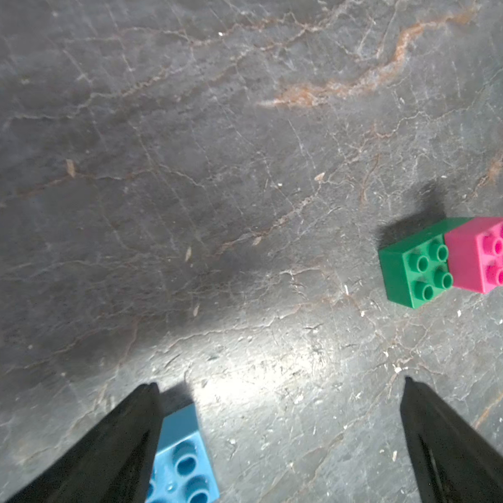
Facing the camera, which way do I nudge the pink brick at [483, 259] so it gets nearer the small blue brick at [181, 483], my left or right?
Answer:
right
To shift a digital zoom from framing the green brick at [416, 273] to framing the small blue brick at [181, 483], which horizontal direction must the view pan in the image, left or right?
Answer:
left
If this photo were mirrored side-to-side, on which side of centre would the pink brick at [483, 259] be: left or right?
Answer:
left
